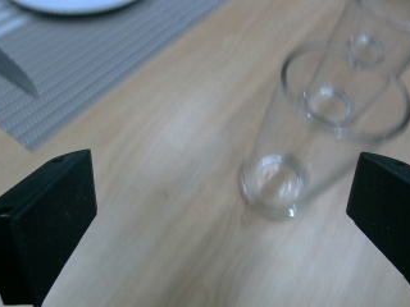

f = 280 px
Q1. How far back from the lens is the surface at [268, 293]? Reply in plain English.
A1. Looks like 18.7 centimeters.

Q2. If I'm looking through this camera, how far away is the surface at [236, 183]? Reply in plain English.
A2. Around 22.8 centimeters.

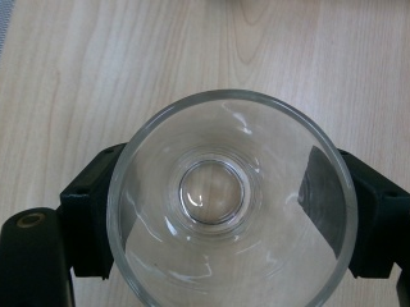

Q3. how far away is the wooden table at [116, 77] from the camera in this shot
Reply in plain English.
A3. The wooden table at [116, 77] sits about 19.4 centimeters away.

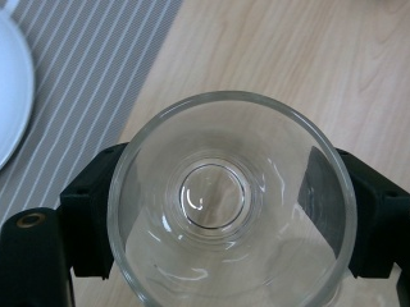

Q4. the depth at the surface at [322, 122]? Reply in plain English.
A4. Maybe 23.1 centimeters.

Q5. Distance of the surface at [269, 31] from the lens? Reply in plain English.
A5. It's about 24.6 centimeters away.

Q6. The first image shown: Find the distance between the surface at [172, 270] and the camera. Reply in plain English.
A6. Close to 18.9 centimeters.

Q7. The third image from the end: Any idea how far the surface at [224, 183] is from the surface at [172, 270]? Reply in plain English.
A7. It comes to 7.8 centimeters.

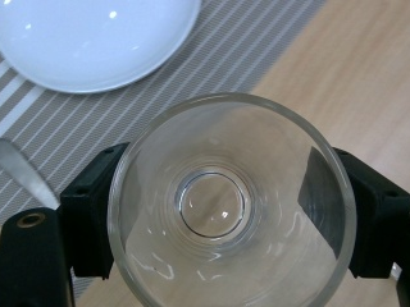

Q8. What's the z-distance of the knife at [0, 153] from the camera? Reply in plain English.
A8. Somewhere near 24.0 centimeters.

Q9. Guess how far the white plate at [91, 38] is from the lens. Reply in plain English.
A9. That's 25.8 centimeters.

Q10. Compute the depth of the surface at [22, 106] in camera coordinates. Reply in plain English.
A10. Estimated at 25.0 centimeters.

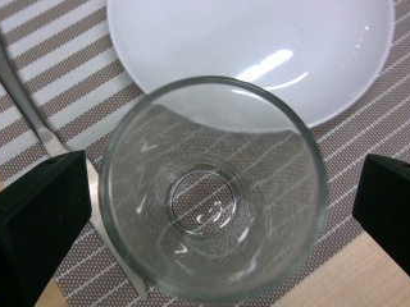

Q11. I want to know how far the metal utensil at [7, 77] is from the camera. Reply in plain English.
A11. Depth: 19.2 centimeters.

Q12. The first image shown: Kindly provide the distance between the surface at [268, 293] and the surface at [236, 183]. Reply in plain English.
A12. It comes to 8.3 centimeters.

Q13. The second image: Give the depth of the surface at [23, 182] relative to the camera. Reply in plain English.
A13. About 18.4 centimeters.

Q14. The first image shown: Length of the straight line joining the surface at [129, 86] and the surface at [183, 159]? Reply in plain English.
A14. They're about 9.9 centimeters apart.

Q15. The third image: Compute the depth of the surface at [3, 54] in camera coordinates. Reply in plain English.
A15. Somewhere near 24.2 centimeters.

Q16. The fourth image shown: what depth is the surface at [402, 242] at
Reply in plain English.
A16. Estimated at 7.4 centimeters.

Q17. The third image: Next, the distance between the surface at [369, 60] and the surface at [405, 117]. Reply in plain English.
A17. Estimated: 5.5 centimeters.

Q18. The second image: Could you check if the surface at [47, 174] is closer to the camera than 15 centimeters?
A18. no

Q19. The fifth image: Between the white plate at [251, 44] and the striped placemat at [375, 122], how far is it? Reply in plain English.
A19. 10.2 centimeters

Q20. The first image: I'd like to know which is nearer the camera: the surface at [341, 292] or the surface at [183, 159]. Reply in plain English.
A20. The surface at [341, 292].

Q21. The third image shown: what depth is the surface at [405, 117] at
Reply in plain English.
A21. Depth: 22.9 centimeters.

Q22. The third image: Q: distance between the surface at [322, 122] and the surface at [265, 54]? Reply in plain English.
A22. Straight line: 7.5 centimeters.

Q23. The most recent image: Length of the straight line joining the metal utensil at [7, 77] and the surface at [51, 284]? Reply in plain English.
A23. Estimated: 14.5 centimeters.

